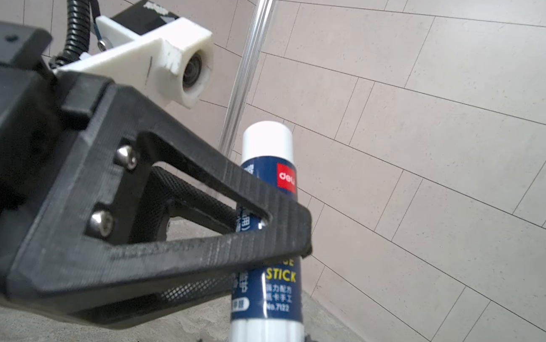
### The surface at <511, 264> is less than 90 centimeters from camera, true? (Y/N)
Y.

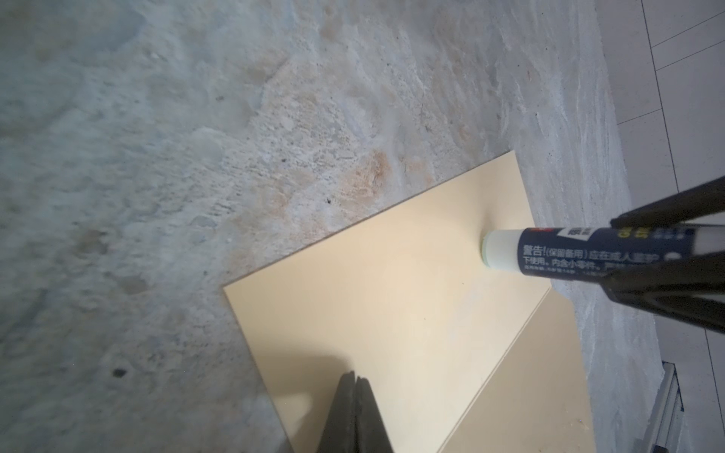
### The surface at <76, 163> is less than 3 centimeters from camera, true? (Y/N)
N.

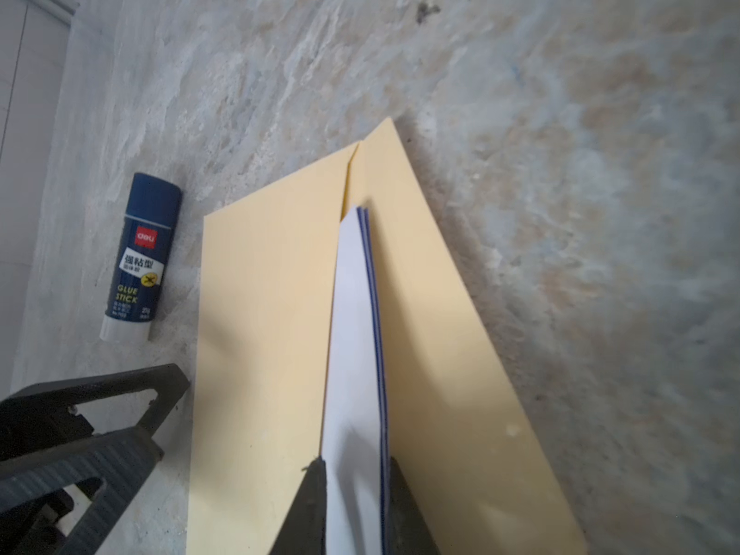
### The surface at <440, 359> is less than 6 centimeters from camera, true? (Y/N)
N.

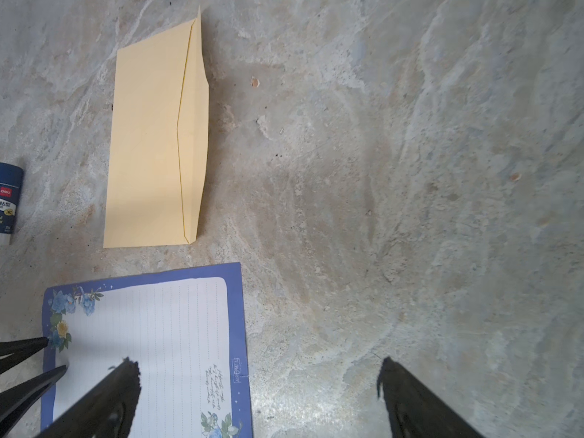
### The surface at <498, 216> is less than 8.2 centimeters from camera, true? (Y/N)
N.

